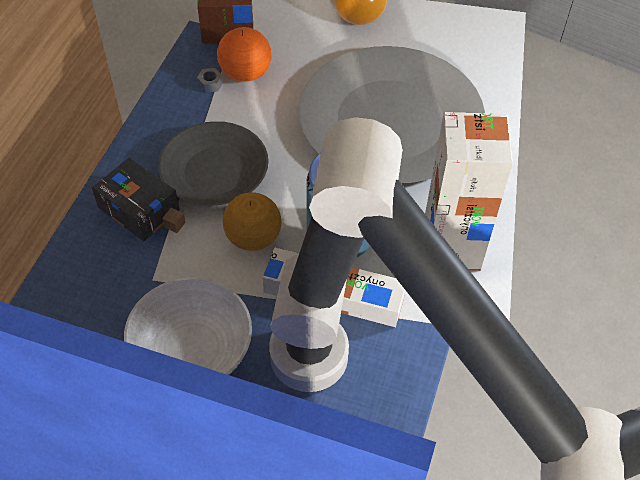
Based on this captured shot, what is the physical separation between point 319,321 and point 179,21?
5.703ft

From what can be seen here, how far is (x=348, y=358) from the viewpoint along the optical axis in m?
1.04

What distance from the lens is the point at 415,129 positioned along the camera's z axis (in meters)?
1.25

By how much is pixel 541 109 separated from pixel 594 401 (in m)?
0.81

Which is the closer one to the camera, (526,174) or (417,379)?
(417,379)

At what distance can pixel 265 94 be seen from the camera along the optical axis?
128.6 centimetres

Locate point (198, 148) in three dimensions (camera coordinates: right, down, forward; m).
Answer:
(-0.168, -0.126, 1.217)

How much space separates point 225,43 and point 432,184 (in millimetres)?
392

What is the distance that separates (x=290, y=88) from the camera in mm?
1294

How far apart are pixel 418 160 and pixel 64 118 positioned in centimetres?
61.5

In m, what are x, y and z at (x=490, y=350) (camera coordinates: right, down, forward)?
(0.143, 0.092, 0.736)

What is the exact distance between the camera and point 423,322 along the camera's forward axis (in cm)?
107.2

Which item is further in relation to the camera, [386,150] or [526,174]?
[526,174]

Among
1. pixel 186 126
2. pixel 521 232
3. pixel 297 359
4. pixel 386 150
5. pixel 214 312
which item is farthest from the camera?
pixel 521 232

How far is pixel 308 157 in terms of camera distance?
3.998ft

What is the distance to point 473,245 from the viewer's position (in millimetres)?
1069

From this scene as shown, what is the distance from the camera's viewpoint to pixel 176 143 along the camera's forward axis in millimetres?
1206
